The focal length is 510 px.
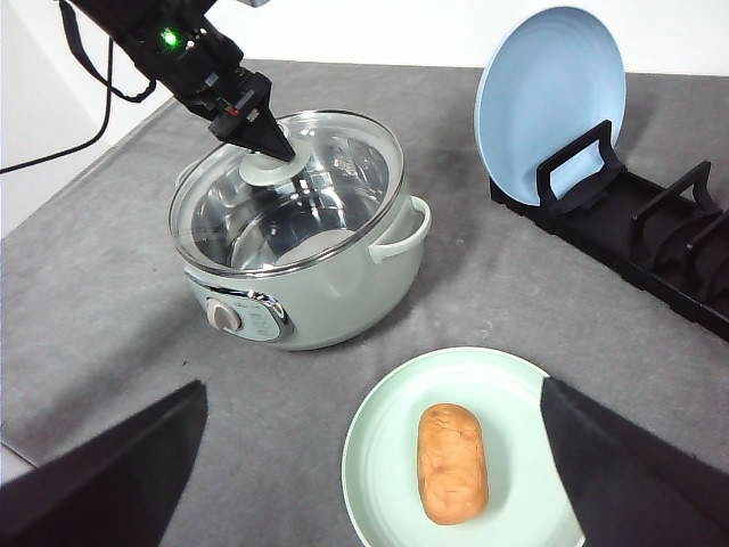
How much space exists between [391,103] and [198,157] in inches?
12.92

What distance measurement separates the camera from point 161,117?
982 millimetres

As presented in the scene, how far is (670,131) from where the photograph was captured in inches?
24.92

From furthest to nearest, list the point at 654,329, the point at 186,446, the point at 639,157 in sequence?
the point at 639,157
the point at 654,329
the point at 186,446

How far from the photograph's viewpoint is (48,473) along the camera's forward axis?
82 millimetres

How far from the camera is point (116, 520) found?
0.288 ft

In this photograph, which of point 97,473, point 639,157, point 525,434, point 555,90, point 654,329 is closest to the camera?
point 97,473

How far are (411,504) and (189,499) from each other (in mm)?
202

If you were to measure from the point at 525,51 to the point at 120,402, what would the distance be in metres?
0.560

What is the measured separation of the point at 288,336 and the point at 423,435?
0.158 meters

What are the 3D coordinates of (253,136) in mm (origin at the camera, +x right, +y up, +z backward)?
(-106, 118, -451)

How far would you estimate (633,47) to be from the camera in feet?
2.332

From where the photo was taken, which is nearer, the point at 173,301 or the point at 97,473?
the point at 97,473

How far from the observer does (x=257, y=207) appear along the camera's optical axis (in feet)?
1.961

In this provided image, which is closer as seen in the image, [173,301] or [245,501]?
[245,501]

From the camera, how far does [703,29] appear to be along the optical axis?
0.654 metres

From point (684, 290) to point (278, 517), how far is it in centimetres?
40.5

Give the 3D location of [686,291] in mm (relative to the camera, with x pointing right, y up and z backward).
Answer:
(277, -17, -460)

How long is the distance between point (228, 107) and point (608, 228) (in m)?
0.398

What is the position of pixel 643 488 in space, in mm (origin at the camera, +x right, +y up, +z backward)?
(45, -36, -86)

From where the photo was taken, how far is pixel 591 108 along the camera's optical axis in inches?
22.77

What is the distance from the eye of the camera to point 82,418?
55.0 centimetres
